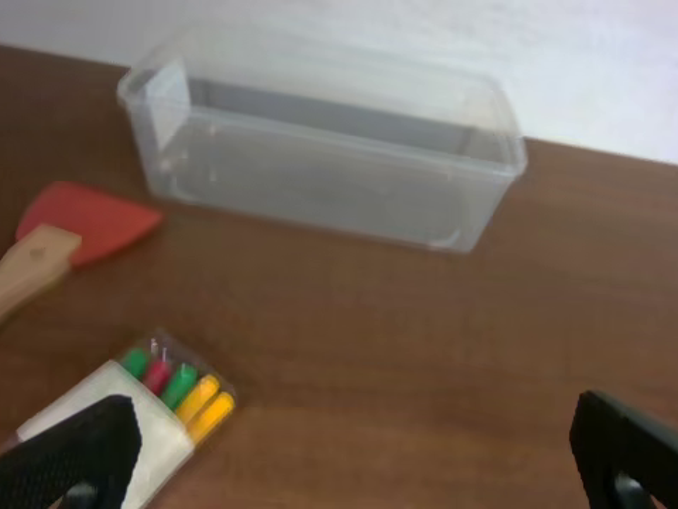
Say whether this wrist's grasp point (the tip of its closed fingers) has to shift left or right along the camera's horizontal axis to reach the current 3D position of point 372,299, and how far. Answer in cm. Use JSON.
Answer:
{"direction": "right", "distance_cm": 2.3}

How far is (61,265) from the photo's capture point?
33.2 centimetres

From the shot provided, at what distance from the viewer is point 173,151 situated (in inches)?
14.56

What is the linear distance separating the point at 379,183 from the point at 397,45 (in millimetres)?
272

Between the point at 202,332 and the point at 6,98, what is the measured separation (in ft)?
1.28

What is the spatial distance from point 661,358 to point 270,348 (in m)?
0.31

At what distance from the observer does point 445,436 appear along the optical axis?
0.28m

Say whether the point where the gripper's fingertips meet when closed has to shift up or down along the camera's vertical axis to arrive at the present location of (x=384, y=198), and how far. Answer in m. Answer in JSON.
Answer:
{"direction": "up", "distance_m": 0.080}

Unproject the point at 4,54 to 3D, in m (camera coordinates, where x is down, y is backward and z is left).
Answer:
(-0.244, -0.574, 0.407)

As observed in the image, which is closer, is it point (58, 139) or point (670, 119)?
point (58, 139)

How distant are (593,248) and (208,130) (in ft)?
1.24

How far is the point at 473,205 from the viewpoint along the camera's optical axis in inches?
14.27

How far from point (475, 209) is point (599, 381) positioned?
6.23 inches

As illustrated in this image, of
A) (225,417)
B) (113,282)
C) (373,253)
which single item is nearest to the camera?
(225,417)

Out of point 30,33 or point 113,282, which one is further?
point 30,33

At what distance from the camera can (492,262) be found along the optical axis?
41.1 centimetres

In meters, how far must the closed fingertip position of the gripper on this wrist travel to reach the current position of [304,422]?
0.20

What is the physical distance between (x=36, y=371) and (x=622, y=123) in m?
0.67

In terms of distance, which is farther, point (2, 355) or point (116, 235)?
point (116, 235)

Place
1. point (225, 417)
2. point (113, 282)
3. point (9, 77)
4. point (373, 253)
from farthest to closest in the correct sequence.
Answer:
point (9, 77) > point (373, 253) > point (113, 282) > point (225, 417)

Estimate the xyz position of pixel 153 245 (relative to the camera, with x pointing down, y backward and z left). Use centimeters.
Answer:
(-0.7, -37.1, 14.7)

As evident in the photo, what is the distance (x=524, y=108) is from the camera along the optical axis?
58.0cm

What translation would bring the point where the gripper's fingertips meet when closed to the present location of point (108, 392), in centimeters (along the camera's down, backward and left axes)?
(3.9, -15.2, 12.6)

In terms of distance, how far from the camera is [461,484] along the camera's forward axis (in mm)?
263

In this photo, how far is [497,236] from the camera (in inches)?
17.27

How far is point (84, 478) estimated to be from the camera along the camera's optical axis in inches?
3.15

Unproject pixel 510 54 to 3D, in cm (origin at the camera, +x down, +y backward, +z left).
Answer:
(-23.9, -53.9, -20.6)
